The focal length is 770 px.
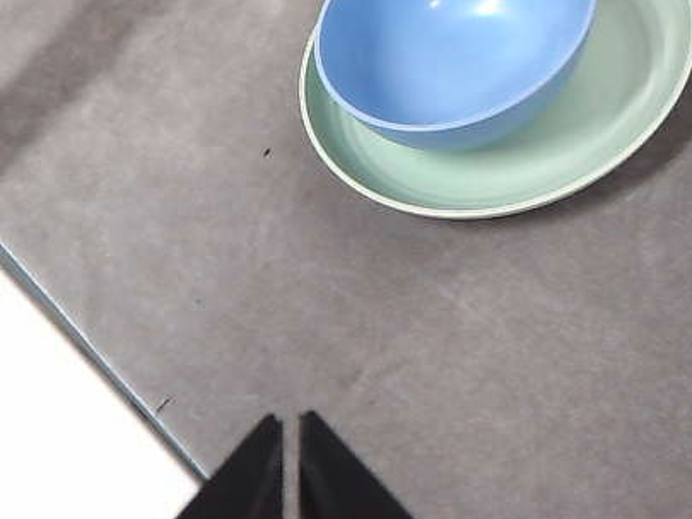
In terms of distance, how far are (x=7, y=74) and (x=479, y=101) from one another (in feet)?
1.17

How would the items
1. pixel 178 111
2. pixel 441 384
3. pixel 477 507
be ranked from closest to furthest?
1. pixel 477 507
2. pixel 441 384
3. pixel 178 111

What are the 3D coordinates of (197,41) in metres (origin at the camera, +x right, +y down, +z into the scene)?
(-0.099, -0.146, 0.508)

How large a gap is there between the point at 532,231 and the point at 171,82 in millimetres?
257

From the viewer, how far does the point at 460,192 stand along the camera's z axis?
1.292 ft

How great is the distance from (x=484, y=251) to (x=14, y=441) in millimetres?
275

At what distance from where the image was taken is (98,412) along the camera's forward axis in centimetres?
41.0

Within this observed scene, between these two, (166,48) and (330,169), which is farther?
(166,48)

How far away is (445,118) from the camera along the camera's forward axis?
0.41m

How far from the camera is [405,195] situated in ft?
1.31

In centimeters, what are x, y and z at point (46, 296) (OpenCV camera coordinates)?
(-18.3, 2.3, 46.1)

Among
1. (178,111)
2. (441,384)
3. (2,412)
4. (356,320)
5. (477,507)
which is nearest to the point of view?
(477,507)

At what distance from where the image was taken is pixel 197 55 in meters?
0.50

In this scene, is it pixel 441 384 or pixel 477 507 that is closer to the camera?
pixel 477 507

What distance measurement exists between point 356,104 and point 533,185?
9.6 centimetres

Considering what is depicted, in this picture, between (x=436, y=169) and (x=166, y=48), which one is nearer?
(x=436, y=169)

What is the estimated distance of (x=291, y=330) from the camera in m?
0.40

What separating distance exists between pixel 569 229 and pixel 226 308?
0.18 meters

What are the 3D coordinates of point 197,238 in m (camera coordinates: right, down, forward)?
(-0.086, -0.012, 0.440)

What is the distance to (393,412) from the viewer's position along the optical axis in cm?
36.3

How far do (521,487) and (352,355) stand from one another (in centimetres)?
9.8

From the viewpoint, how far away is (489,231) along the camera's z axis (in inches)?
15.24

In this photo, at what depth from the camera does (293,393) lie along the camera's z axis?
1.254 feet
